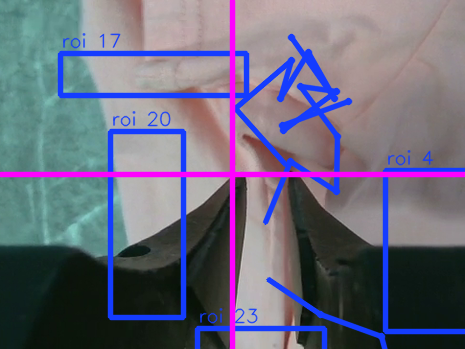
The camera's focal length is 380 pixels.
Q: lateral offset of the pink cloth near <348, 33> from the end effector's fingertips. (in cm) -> 3.2 cm to the right
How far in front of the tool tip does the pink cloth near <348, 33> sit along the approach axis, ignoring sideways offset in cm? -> 4.2 cm
